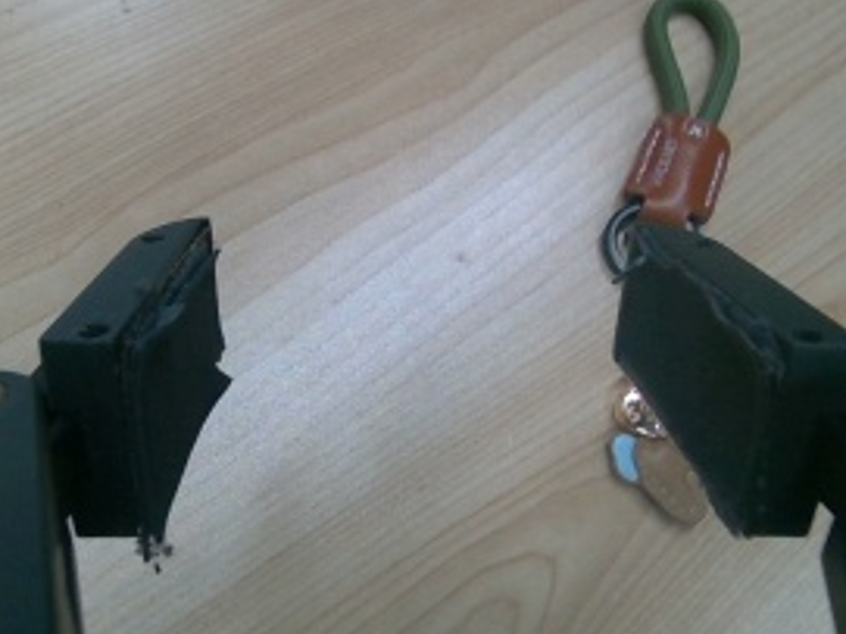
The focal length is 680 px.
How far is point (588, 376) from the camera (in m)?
0.185
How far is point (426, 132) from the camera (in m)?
0.214
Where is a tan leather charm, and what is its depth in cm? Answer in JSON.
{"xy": [678, 170], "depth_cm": 20.2}
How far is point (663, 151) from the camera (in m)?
0.206
